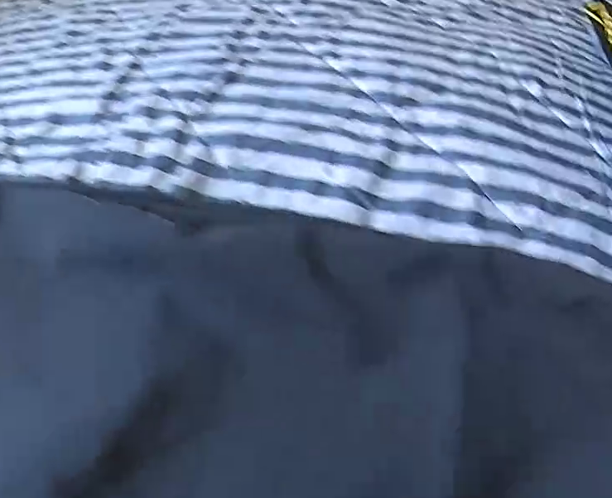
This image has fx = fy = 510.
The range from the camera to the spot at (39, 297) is 20.3 centimetres.
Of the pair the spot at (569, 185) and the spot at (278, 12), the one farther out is the spot at (278, 12).
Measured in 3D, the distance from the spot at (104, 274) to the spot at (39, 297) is 3.2 centimetres.
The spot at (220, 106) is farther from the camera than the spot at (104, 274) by 7.6 centimetres.
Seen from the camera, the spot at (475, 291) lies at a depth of 19.9 centimetres.
